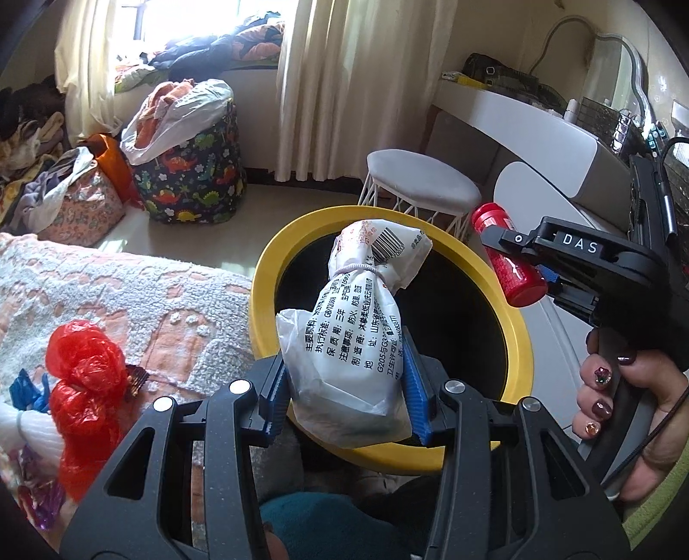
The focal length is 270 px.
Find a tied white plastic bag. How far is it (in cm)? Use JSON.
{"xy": [349, 344], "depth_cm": 10.0}
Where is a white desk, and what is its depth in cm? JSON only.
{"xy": [538, 129], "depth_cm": 40.5}
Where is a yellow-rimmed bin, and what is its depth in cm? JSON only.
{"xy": [515, 340], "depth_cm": 22.1}
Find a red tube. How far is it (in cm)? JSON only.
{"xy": [510, 262], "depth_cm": 15.6}
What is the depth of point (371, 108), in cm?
98.5
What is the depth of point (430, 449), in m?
0.130
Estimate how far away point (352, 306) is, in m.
0.110
